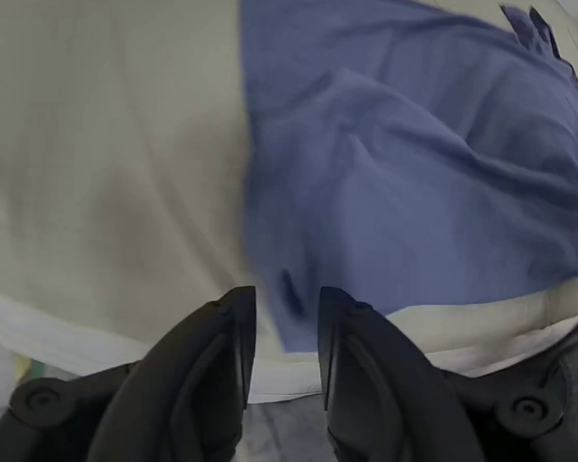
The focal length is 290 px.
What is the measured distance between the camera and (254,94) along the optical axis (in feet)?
0.607

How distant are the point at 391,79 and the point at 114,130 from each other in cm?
21.9

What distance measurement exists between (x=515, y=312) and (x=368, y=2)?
0.341m

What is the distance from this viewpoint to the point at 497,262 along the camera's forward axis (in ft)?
0.687

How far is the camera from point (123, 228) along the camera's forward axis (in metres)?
0.154

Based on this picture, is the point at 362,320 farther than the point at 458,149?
No

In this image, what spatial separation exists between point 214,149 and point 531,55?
49.7 cm

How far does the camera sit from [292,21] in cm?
20.5

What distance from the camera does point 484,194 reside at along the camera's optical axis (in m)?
0.215

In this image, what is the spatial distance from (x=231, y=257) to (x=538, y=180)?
292 millimetres

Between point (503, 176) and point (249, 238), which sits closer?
point (249, 238)

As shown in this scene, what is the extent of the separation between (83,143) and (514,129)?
39.3 cm

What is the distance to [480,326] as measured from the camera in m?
0.207

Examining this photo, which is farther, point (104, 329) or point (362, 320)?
point (104, 329)

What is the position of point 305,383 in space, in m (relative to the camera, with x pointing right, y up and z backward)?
(0.011, -0.104, -0.185)

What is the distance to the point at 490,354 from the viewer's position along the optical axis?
208 millimetres

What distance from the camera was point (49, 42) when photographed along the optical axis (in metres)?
0.152

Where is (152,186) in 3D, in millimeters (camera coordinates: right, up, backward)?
(-81, 24, -160)

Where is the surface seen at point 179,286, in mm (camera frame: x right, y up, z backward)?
(-60, -33, -157)

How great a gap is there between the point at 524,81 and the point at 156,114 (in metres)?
0.443

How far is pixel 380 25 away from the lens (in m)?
0.228

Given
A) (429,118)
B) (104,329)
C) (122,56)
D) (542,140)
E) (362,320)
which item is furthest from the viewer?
(542,140)

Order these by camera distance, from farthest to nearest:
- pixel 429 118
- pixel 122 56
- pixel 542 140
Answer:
pixel 542 140 → pixel 429 118 → pixel 122 56
